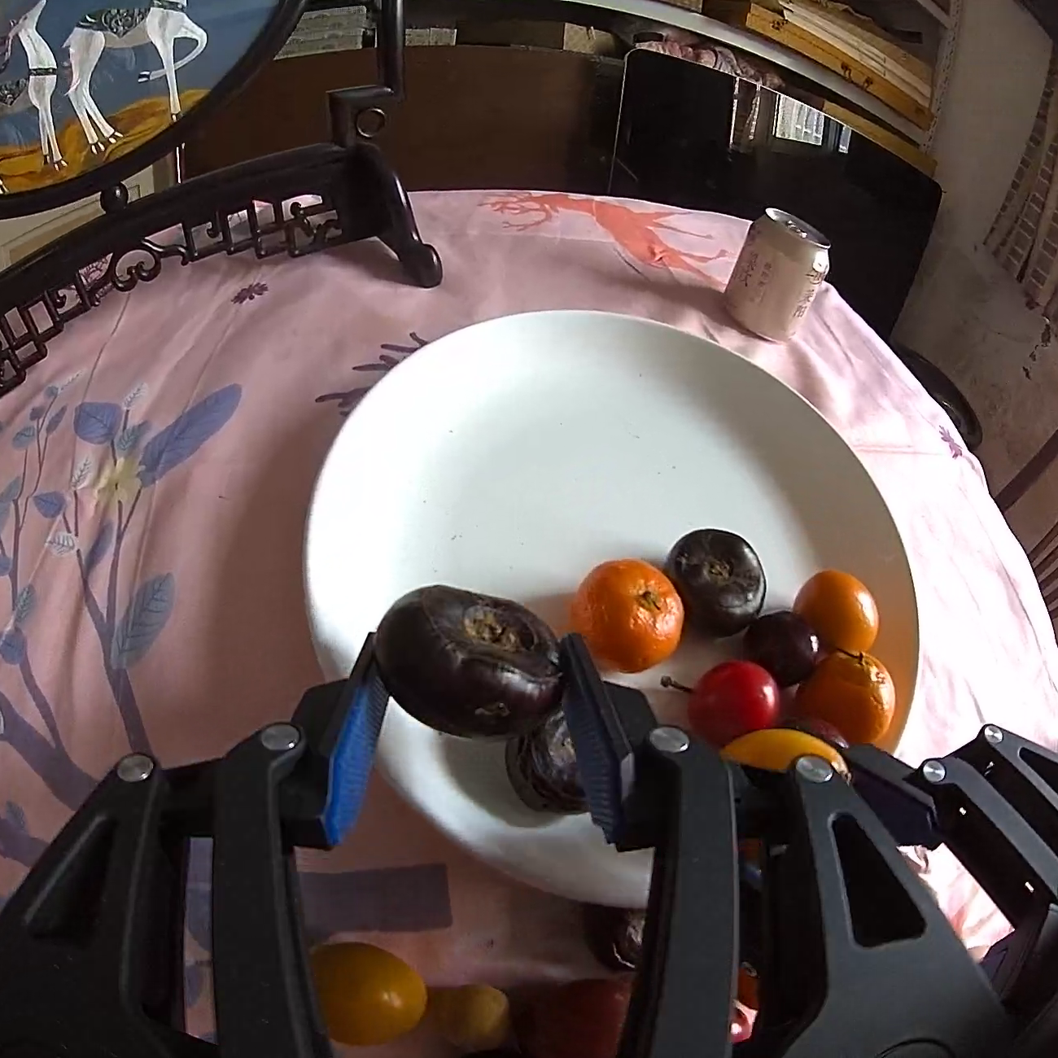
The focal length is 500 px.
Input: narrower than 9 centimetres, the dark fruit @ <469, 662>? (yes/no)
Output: Yes
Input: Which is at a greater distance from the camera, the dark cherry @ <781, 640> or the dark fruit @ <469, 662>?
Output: The dark cherry
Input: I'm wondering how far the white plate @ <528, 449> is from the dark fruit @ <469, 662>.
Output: Around 13.9 centimetres
